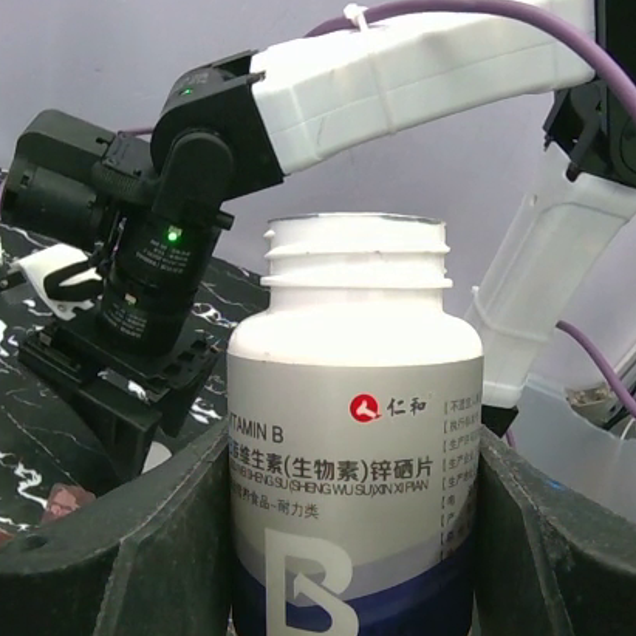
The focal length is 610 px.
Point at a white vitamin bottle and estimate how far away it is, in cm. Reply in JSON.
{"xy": [358, 381], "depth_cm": 9.9}
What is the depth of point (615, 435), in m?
0.805
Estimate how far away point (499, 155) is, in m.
0.680
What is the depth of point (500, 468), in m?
0.111
